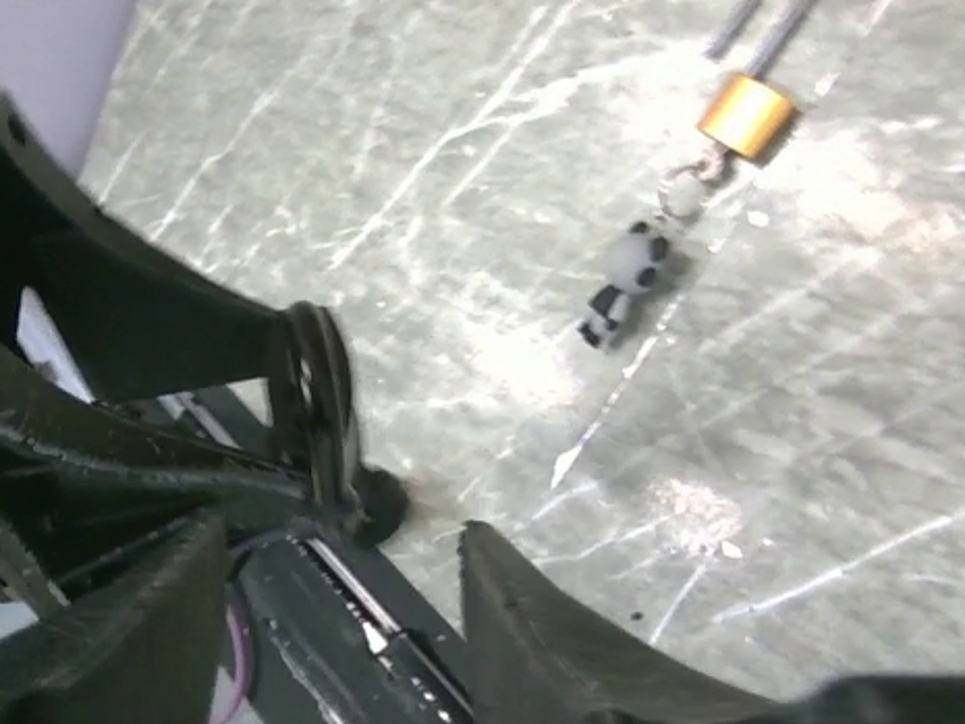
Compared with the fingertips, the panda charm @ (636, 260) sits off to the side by 0.119 m right.
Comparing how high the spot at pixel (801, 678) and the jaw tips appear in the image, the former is lower.
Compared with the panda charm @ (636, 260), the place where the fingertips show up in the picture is lower.
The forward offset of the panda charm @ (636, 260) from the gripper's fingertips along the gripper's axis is 0.207 m.
